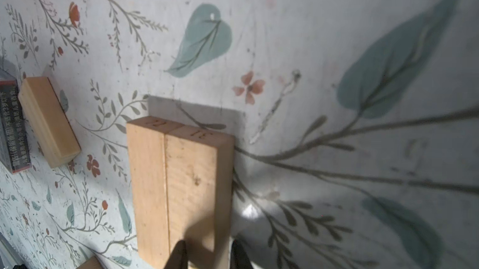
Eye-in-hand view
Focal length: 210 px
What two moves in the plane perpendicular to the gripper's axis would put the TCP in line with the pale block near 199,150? left 0.002 metres, up 0.046 metres
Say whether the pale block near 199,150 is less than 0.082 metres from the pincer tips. yep
